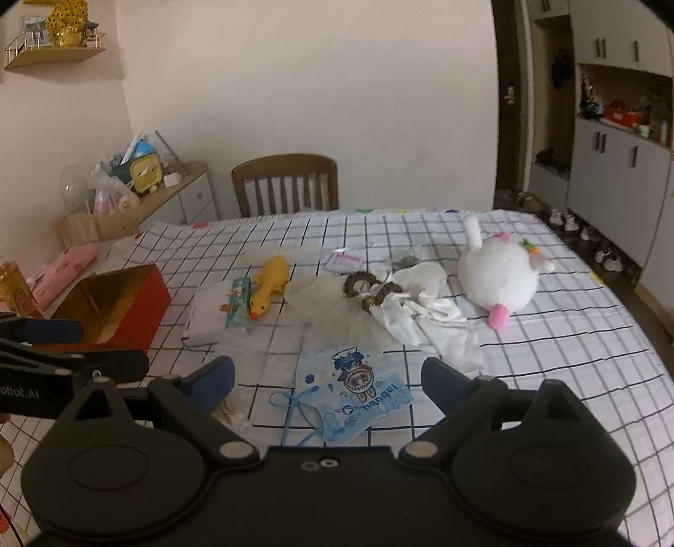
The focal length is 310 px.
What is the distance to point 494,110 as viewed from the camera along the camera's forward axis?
1065 millimetres

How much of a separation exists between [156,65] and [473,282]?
4.808 ft

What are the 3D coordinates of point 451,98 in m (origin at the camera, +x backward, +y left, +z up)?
(-1.058, -0.500, 0.785)

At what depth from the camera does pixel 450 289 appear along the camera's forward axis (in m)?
0.412

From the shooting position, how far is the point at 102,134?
35.65 inches

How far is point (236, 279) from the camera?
448 mm

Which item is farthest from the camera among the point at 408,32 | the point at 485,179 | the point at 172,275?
the point at 485,179

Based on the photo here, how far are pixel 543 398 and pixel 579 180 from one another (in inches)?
107.42

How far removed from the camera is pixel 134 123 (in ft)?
3.584

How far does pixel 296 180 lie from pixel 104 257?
2.625ft

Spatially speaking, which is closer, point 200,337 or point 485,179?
point 200,337

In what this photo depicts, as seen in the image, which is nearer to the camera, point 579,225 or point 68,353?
point 68,353

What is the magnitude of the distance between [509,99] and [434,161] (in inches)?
79.39

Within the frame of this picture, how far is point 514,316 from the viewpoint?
0.349 metres

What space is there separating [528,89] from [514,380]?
310.6 cm

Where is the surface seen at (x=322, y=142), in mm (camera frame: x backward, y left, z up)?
(-1195, 31, 596)

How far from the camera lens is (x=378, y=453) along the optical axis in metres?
0.057

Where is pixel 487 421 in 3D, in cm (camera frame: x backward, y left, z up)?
(-6.8, -4.0, -3.4)

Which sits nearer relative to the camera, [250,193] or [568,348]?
[568,348]

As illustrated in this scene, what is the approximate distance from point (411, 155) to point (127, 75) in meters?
1.352

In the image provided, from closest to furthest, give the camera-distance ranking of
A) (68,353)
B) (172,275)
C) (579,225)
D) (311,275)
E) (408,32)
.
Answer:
(68,353) → (311,275) → (172,275) → (408,32) → (579,225)

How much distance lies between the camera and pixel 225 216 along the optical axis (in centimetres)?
138.3

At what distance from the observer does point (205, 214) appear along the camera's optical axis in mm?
1212
